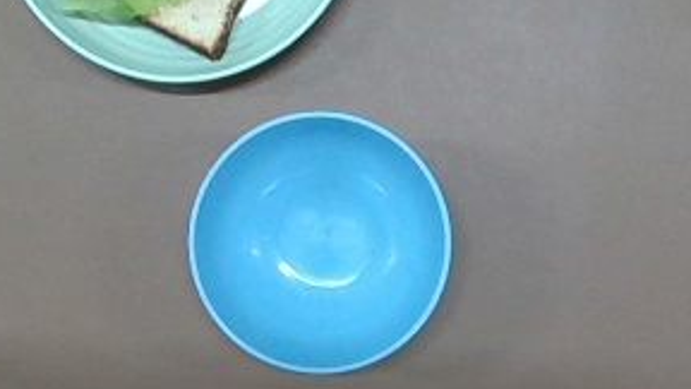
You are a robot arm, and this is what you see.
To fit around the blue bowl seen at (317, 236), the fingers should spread 135 millimeters.
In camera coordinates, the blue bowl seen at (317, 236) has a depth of 519 millimeters.
